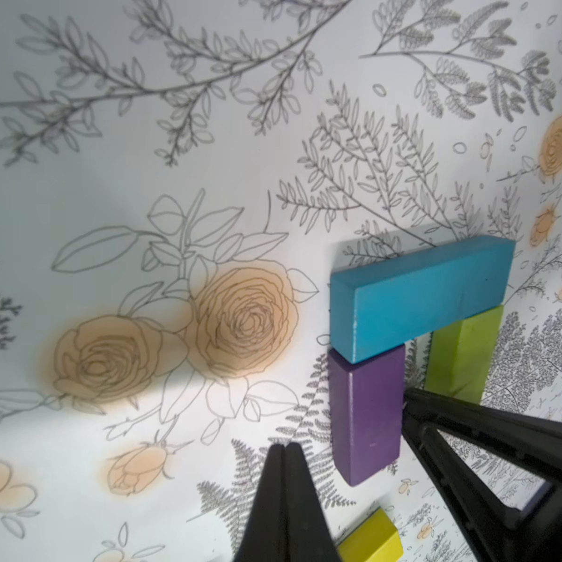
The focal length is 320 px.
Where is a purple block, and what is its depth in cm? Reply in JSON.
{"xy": [366, 418], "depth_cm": 12.7}
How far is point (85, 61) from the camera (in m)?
0.07
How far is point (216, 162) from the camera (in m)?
0.09
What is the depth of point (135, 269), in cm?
8.5
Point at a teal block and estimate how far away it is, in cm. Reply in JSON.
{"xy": [419, 296], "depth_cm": 12.0}
